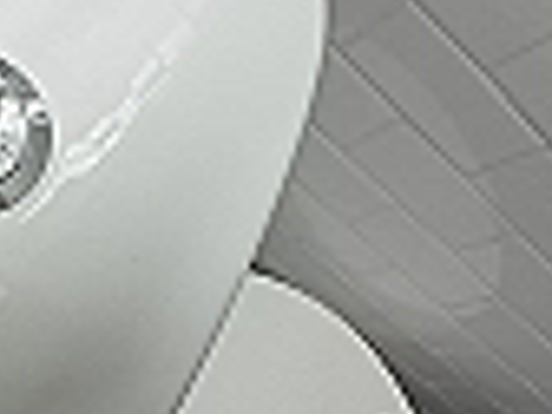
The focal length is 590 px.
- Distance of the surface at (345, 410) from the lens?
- 69.7 cm
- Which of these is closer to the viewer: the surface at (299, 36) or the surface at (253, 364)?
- the surface at (299, 36)
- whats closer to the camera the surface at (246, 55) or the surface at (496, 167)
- the surface at (246, 55)
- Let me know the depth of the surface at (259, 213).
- 25.0 cm
